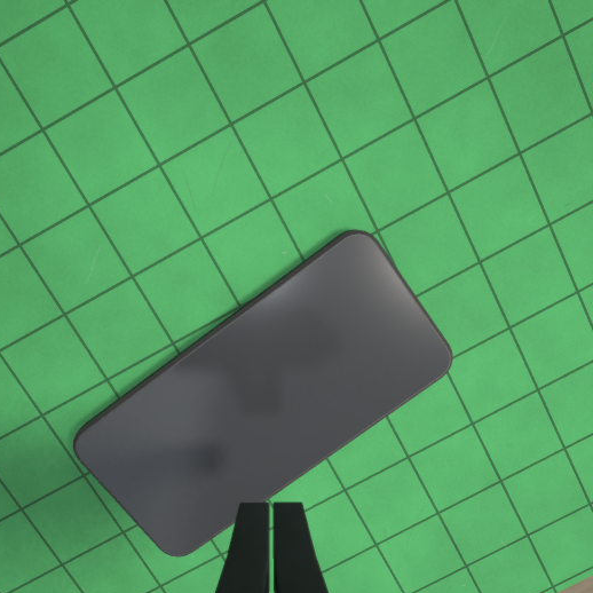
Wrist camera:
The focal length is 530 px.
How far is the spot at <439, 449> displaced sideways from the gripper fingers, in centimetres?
7.2 centimetres to the right, roughly.
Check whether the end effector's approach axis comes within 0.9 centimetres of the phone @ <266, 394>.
No.
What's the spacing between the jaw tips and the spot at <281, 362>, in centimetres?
6.2 centimetres from the fingertips.
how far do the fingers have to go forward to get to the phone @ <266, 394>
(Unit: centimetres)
About 5.1 centimetres, forward only.
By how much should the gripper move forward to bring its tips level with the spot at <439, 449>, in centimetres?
That'd be 6.1 centimetres.
